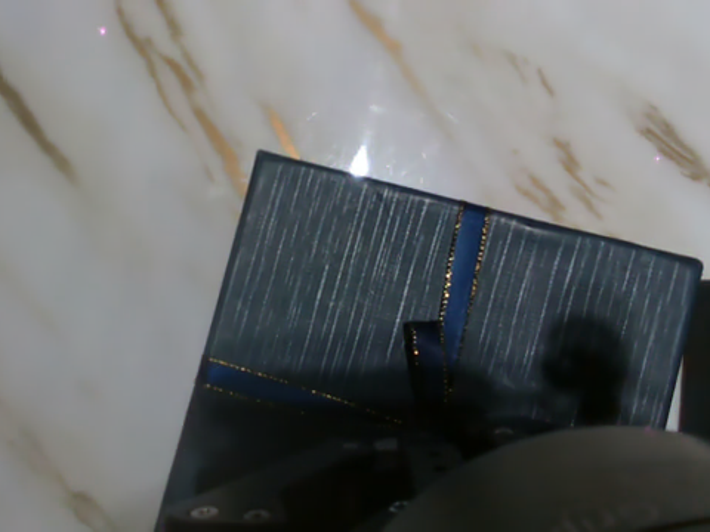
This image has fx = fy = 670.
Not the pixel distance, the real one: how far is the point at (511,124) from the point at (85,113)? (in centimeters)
17.8 centimeters
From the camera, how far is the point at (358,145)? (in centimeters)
28.2 centimeters
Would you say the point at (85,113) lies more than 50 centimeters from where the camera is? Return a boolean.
false
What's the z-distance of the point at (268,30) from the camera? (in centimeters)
28.1 centimeters
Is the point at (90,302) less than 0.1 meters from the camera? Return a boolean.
false
